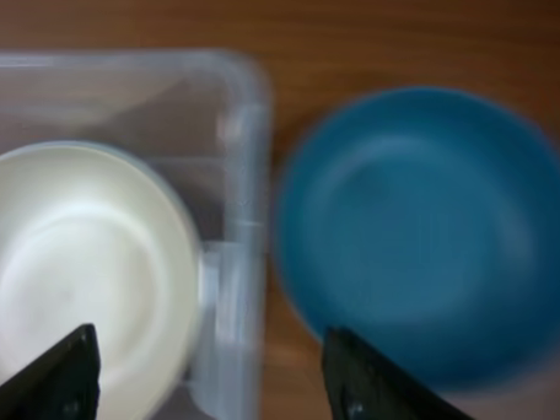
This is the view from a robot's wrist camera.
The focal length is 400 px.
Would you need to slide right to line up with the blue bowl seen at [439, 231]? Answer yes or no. Yes
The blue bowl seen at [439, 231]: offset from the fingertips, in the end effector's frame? Right by 16.7 cm, down by 8.0 cm, forward by 19.8 cm
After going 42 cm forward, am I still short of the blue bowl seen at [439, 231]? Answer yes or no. No
